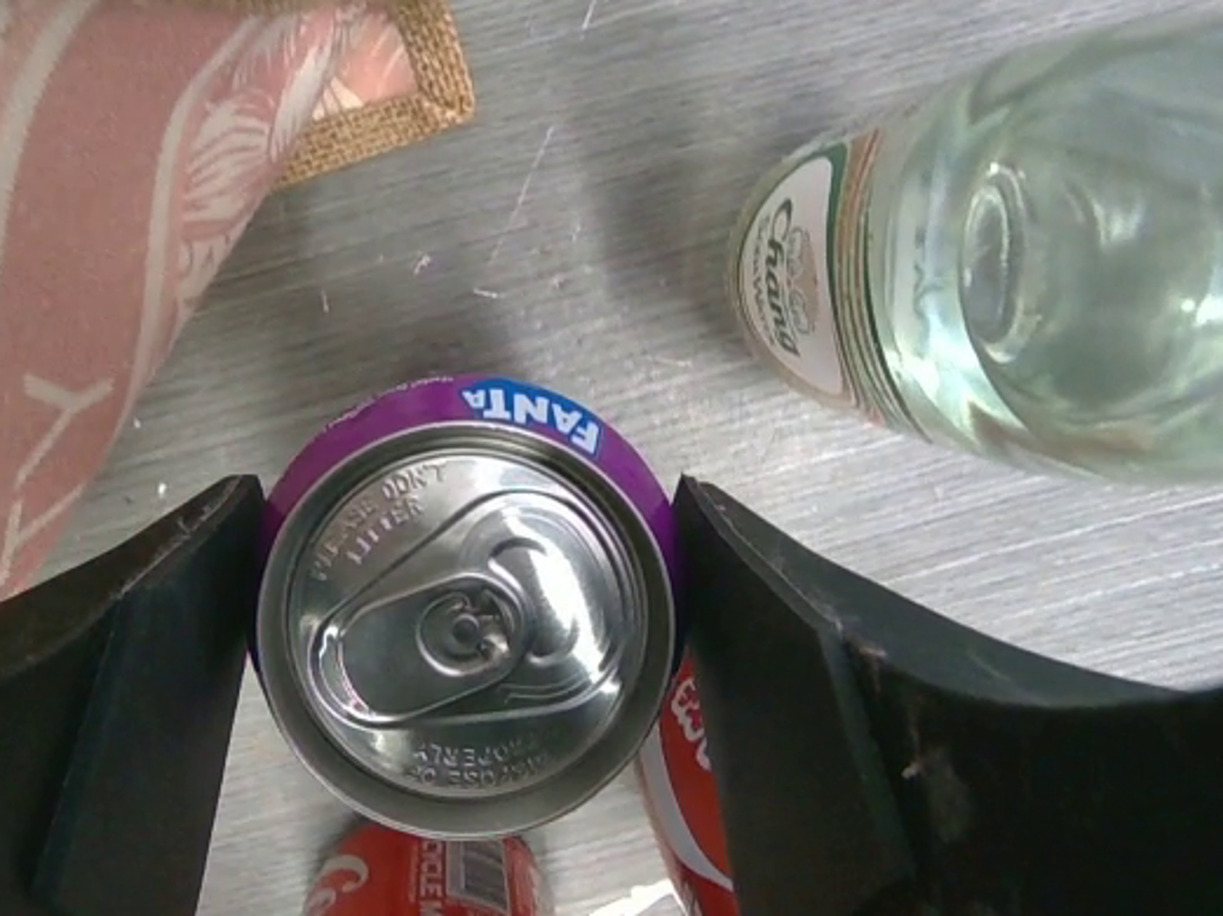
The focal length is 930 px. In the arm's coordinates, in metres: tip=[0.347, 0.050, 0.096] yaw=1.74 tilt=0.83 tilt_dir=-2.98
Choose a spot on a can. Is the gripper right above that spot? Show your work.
Can: at (458, 628)
Spot straight below the gripper: (466, 501)
Offset right in the image ≈ 0.000 m
Offset up in the image ≈ -0.014 m
Image right, in the arm's axes = (cos(yaw), sin(yaw)) = (cos(1.74), sin(1.74)) = (-0.168, 0.986)
Image up, in the arm's axes = (-sin(yaw), cos(yaw)) = (-0.986, -0.168)
Move = offset right × image right + offset up × image up = 0.000 × (-0.168, 0.986) + (-0.014) × (-0.986, -0.168) = (0.014, 0.002) m
Target = tip + move = (0.347, 0.050) + (0.014, 0.002) = (0.361, 0.052) m
Length of the move = √(0.014² + 0.002²) = 0.014 m
Lined up (within 0.02 m)? 0.014 < 0.02, so yes
